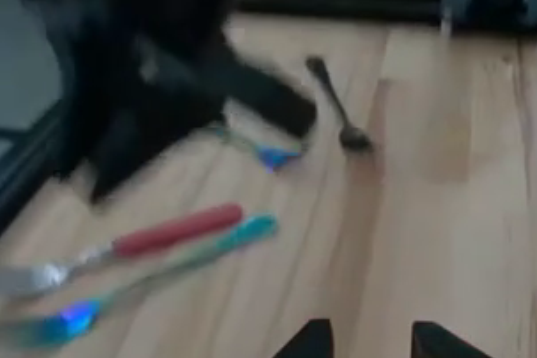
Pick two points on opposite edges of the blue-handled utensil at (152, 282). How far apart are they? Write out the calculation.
Real size ~ 18.3 cm
Edges: (12, 340), (271, 234)
Size in pixels = sqrt((271 - 12)**2 + (340 - 234)**2) = 280 px
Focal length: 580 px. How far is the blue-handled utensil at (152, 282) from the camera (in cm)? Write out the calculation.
Depth = focal length * real size / size in pixels = 580 * 18.3 / 280 = 37.9 cm
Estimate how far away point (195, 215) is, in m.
0.434
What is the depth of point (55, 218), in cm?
43.9
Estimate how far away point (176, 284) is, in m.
0.392
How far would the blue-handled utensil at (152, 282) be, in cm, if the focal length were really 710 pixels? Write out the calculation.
Depth = focal length * real size / size in pixels = 710 * 18.3 / 280 = 46.4 cm
